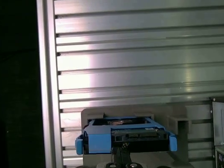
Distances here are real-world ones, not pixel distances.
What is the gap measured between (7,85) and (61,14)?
1026mm

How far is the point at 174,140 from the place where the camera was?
188 mm

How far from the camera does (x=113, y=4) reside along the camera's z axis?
354 millimetres

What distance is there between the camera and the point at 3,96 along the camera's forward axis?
1.150 meters

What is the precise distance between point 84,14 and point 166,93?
238mm

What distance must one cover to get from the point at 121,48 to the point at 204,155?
284 millimetres

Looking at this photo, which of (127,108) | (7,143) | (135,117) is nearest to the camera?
(135,117)

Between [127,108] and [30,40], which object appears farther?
[30,40]

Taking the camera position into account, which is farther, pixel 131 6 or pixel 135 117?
pixel 131 6

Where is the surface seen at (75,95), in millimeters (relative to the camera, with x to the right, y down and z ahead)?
(-75, 24, 348)

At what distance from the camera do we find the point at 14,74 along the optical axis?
1156 millimetres

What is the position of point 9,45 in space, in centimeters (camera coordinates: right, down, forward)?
(-72.2, -27.2, 116.5)

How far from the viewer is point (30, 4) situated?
118.2 cm

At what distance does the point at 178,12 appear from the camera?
0.354m

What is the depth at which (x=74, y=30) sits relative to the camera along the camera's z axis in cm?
35.2

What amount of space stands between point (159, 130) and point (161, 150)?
26mm

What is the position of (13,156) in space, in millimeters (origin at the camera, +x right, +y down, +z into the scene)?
(-691, 507, 1135)

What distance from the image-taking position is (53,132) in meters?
0.348

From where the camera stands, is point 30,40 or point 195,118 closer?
point 195,118

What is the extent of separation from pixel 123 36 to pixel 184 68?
146mm

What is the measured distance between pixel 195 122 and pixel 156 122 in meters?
0.149

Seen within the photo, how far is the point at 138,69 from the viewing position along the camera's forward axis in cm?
35.0

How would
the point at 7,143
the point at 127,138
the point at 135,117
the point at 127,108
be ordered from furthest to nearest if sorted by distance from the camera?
the point at 7,143 > the point at 127,108 > the point at 135,117 > the point at 127,138
